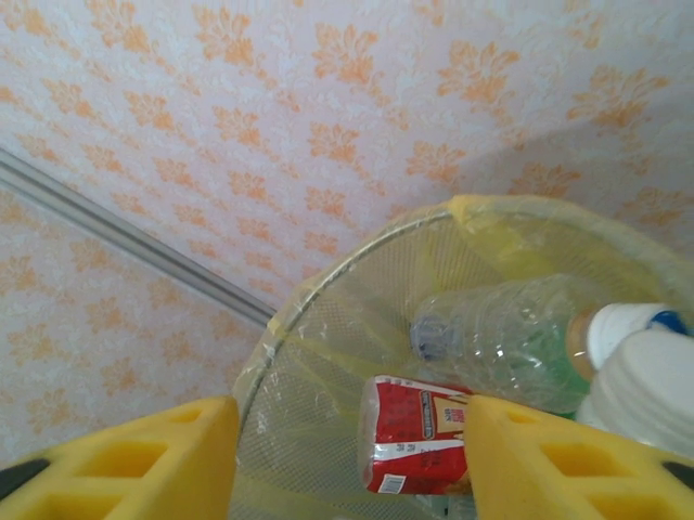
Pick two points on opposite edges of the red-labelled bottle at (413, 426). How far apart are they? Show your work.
Real size ~ 6.0 cm
Edges: (412, 494), (414, 381)
Size in pixels = sqrt((414 - 412)**2 + (494 - 381)**2) = 113 px
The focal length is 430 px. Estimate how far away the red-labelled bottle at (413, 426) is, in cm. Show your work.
Depth = focal length * real size / size in pixels = 430 * 6.0 / 113 = 22.8 cm
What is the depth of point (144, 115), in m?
0.424
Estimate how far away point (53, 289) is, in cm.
58.9
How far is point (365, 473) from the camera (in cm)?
23.2
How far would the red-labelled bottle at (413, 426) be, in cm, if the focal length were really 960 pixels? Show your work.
Depth = focal length * real size / size in pixels = 960 * 6.0 / 113 = 51.0 cm
